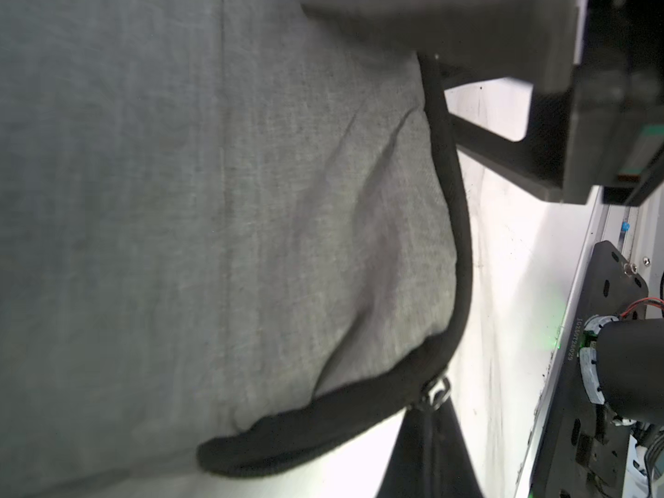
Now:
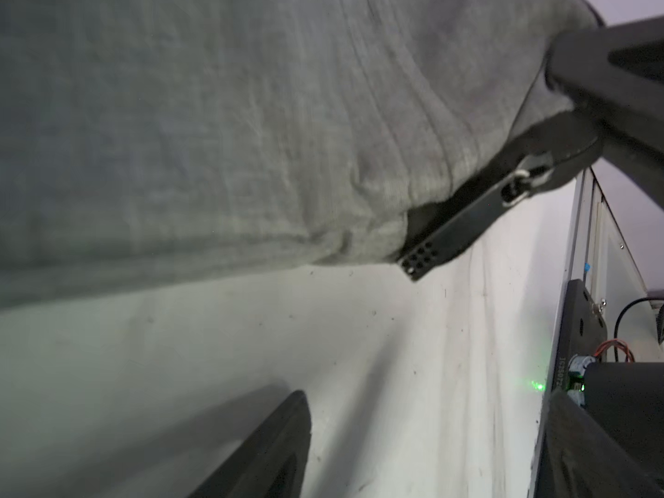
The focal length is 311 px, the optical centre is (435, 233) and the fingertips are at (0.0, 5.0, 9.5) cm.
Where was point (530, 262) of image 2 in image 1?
[538, 231]
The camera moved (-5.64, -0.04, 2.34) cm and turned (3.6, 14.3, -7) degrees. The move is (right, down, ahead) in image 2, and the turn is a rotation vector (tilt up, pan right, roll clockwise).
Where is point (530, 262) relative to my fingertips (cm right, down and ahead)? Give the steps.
Match in image 1: (538, 231)
Lens distortion: small
With the camera's turn undone = (538, 231) rotated by (-3.6, -14.3, 7) degrees = (456, 258)
Disparity in x = 456 − 530 = -74 px
Pixels from centre = 456 − 435 = 21 px
Depth = (focal length × move right − pixels from centre × move ahead) ÷ disparity = (311 × (-5.64) − 21 × 2.34) ÷ (-74) = (-1754.04 − 49.14) ÷ (-74) = -1803.18 ÷ (-74) = 24.4 cm
Right of the camera ≈ 7.4 cm
Down from the camera ≈ 2.1 cm
From the fingertips = (right, down, depth) − fingertips = (7.4, 2.1, 24.4) − (0.0, 5.0, 9.5) = (7.4, -2.9, 14.9) cm
If I closed now, would that point be between the fingertips? no
